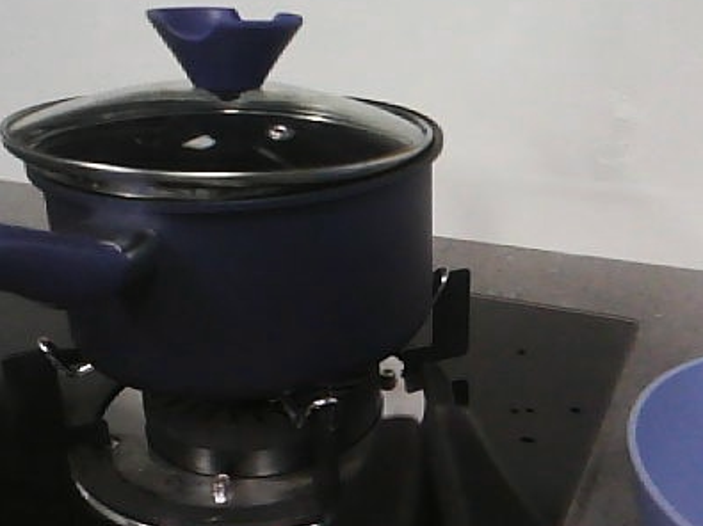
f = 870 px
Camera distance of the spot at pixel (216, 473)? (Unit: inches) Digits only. 14.9
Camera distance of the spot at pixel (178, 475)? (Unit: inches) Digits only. 15.1
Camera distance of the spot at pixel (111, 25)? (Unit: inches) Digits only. 28.8
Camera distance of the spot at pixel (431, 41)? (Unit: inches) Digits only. 24.3
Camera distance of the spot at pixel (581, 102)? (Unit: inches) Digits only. 23.1
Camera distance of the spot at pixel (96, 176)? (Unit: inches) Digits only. 12.1
